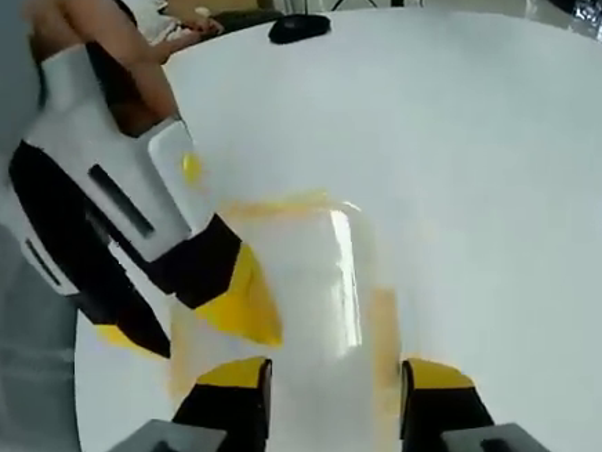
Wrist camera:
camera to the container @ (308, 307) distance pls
21.1 centimetres

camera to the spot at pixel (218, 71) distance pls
39.9 centimetres

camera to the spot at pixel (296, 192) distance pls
26.0 centimetres

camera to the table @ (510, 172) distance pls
22.6 centimetres

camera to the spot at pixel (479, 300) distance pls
18.5 centimetres

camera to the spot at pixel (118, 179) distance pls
6.7 centimetres

